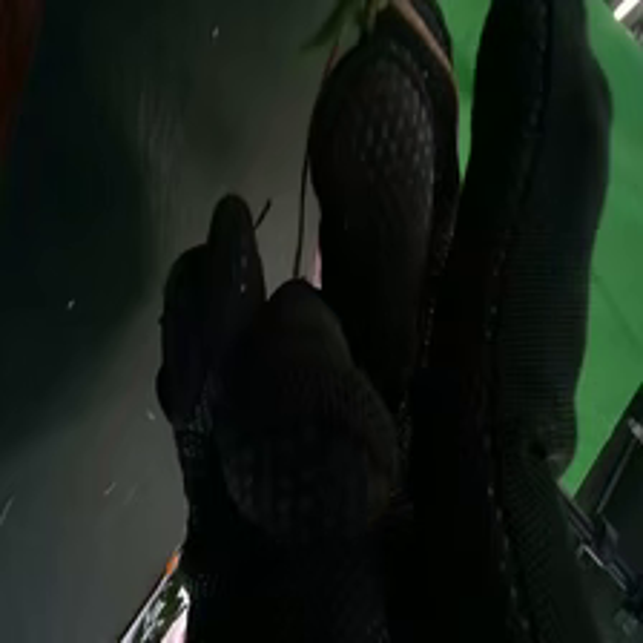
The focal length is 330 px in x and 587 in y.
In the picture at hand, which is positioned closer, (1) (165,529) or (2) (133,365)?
(2) (133,365)

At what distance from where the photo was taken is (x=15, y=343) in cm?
9.2

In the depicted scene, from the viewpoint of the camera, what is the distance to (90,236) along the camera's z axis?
9.7 centimetres

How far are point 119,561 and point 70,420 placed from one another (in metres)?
0.08

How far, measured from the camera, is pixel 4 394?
0.311 ft

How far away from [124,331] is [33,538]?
0.187ft

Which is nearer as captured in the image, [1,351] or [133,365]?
[1,351]

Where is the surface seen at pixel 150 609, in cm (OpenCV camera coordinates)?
(-11.9, 11.2, 22.0)

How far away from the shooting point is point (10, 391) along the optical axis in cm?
9.6

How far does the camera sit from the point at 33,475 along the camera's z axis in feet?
0.37

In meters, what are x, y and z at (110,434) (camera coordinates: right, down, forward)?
(-0.091, 0.028, 0.136)

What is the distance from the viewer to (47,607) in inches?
5.60

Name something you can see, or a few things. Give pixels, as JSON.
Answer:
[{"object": "thin stem", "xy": [302, 216]}]

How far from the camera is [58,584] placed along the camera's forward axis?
14.4 cm

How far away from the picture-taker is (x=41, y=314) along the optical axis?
9.5 centimetres

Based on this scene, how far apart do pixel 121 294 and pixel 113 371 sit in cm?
2.1

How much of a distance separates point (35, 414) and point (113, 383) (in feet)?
0.08

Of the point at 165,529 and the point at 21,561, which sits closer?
the point at 21,561
